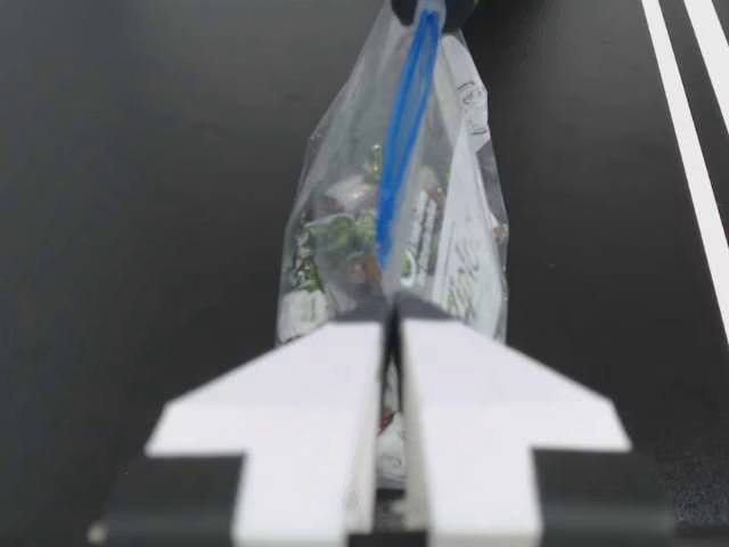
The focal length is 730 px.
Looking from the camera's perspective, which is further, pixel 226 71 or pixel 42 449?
pixel 226 71

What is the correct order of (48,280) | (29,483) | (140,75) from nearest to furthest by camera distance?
1. (29,483)
2. (48,280)
3. (140,75)

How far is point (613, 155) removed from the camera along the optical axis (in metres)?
0.367

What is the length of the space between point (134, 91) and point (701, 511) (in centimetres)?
33.0

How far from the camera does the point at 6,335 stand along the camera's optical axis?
0.288m

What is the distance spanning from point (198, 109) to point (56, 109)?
0.073 metres

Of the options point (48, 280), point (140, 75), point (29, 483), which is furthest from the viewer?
point (140, 75)

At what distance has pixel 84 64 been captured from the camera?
1.308 feet

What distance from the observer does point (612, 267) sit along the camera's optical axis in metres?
0.321

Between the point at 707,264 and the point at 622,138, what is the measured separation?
86 millimetres

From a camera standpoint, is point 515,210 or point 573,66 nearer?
point 515,210

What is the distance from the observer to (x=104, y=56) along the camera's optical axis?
0.404 metres

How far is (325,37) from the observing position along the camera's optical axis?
1.384ft

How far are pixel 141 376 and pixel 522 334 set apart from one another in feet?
0.496

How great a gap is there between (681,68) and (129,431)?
349 mm

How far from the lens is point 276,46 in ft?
1.361

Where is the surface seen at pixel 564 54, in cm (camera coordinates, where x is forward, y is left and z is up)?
(42.1, -10.3, 12.5)

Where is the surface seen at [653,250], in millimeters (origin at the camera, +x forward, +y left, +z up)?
(329, -120, 9)

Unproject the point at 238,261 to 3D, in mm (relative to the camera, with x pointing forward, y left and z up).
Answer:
(315, 64, 3)

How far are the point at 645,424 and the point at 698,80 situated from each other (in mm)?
228

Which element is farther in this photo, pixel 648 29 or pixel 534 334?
pixel 648 29

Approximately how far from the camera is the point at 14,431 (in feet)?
0.863

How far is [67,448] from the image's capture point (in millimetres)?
260
